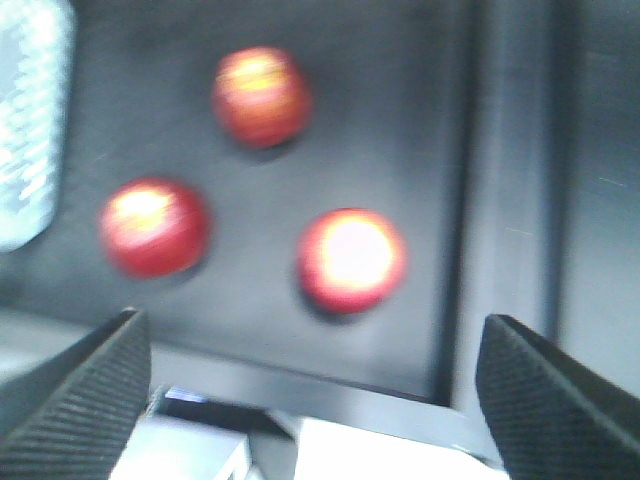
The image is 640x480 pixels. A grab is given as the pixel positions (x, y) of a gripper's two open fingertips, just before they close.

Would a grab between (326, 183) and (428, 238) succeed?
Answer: No

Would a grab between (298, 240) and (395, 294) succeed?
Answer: Yes

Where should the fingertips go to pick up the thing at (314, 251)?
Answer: [[295, 236], [402, 293]]

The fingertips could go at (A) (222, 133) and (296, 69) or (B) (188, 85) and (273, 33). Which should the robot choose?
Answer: A

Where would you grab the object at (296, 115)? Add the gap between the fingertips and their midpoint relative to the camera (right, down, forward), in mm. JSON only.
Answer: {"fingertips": [[209, 109], [312, 94]], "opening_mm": 83, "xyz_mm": [-48, -99, 400]}

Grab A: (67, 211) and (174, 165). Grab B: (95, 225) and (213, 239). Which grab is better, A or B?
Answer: B

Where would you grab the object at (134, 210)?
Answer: [[94, 220], [215, 236]]

